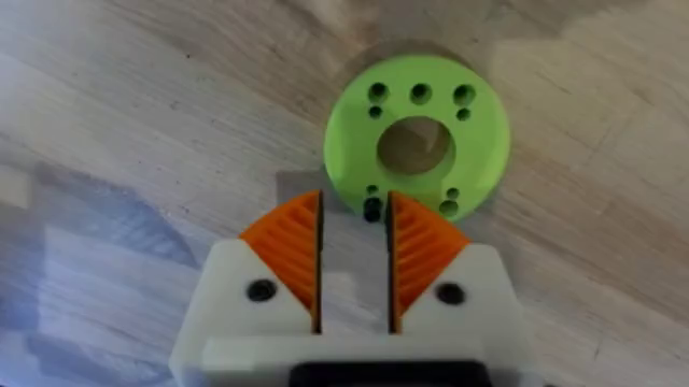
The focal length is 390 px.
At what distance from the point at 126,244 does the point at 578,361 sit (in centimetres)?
30.7

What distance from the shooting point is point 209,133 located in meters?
0.21

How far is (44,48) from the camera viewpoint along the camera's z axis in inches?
7.77

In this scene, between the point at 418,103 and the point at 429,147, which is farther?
the point at 429,147

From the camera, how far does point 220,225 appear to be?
9.27 inches

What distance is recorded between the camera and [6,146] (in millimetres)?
221

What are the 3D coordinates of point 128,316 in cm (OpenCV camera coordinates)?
(-15.1, 8.9, 27.0)

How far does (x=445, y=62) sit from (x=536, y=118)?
6.2 centimetres

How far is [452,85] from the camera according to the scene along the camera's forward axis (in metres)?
0.17

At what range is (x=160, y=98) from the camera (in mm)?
205

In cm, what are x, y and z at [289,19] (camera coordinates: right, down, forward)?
(-2.8, -7.9, 18.6)

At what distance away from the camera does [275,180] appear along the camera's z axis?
0.22 meters

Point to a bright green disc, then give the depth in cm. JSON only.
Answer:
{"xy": [419, 133], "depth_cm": 20.5}

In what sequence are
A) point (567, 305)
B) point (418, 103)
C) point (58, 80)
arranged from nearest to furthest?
point (418, 103)
point (58, 80)
point (567, 305)

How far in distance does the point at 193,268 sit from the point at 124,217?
51 mm

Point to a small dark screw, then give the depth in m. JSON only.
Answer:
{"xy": [371, 210], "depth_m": 0.215}

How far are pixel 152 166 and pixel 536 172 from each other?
21.2 centimetres

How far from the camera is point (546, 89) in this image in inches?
7.62
